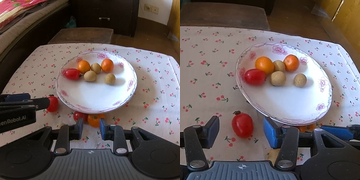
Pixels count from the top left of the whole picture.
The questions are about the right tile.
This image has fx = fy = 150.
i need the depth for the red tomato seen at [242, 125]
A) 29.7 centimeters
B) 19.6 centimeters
B) 19.6 centimeters
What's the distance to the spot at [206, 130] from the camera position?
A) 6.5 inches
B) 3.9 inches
B) 3.9 inches
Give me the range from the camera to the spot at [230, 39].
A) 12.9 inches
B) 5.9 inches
A) 12.9 inches
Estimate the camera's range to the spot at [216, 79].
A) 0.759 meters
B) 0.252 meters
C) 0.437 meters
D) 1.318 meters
B) 0.252 meters
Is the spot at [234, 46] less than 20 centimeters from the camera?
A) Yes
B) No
B) No
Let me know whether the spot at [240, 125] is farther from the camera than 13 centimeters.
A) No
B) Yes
B) Yes
